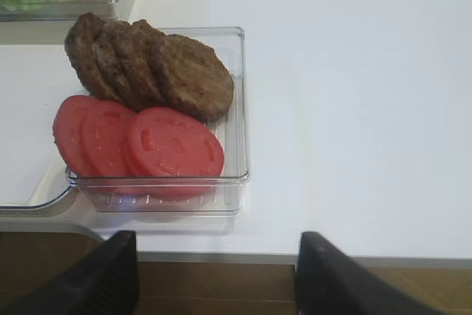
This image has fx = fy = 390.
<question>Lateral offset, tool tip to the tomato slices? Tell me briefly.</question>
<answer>From here, 6.0cm left.</answer>
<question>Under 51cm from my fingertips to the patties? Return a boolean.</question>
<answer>True</answer>
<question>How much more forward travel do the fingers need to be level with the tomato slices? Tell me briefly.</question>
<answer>18.7cm forward.</answer>
